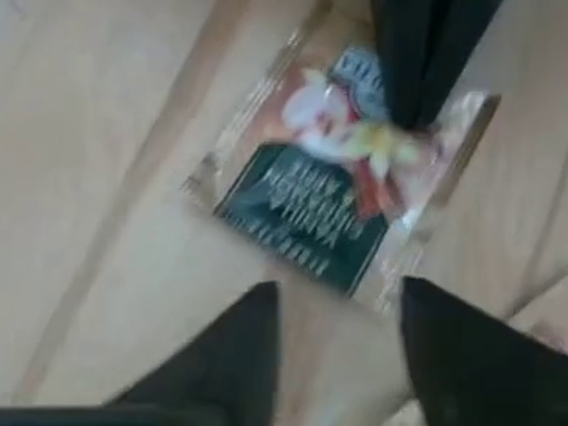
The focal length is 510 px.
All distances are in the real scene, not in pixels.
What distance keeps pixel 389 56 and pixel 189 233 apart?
3.04 inches

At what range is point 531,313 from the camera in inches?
5.61

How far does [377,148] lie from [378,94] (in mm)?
17

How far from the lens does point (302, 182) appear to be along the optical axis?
14.7 cm

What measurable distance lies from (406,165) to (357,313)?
4.6 cm

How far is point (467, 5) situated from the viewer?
0.14 meters

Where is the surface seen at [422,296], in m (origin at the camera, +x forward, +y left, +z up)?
(0.094, -0.026, -0.015)

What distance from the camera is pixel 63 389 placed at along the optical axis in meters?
0.13

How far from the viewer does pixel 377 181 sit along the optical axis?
0.487 feet

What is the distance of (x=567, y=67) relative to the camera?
15.9cm

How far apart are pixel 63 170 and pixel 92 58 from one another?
36mm

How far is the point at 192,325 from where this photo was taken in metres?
0.14

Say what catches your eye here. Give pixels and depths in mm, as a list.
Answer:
- orange-yellow tea sachet [340,184]: 147 mm

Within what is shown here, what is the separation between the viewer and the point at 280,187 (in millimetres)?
146

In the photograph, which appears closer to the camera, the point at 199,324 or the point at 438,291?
the point at 438,291

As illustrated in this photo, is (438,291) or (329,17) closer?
(438,291)

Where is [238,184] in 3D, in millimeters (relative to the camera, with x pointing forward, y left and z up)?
(146, 13, 8)
